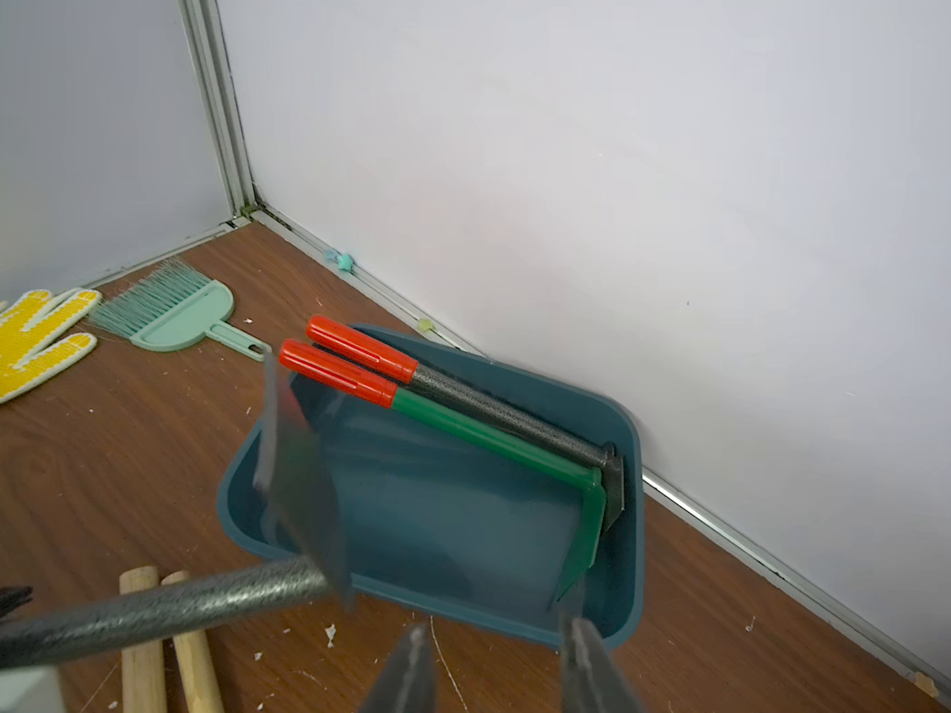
can u tell if the speckled grey shaft located at 154,614 is left or right of gripper
left

Approach-axis distance from fingertips to the speckled grey shaft located at 154,614, please. Use centimeters. Leave out the unit.
8.0

